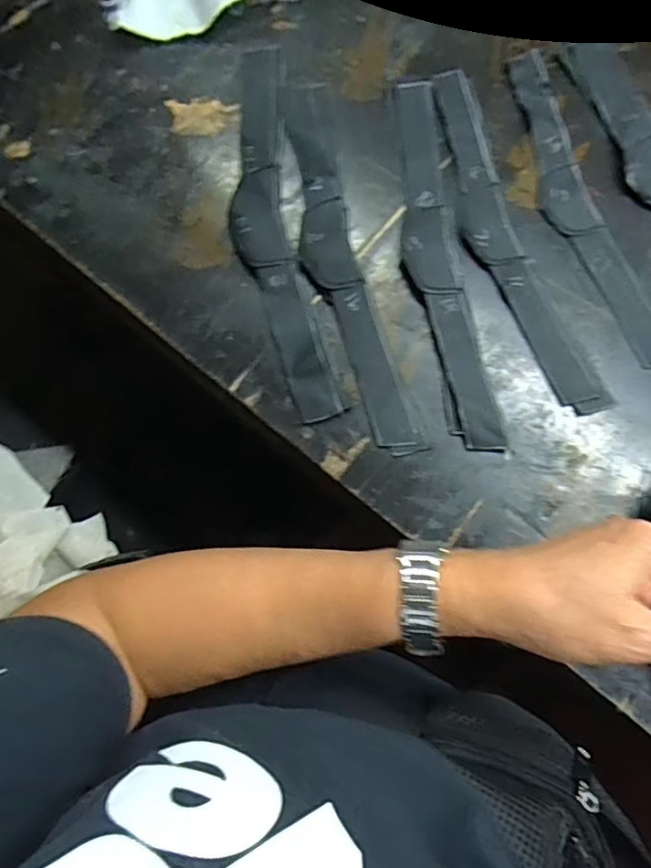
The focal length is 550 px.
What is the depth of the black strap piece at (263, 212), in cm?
40.9
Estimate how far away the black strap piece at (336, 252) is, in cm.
40.0
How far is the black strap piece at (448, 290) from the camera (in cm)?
39.6
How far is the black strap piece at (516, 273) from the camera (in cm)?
39.5
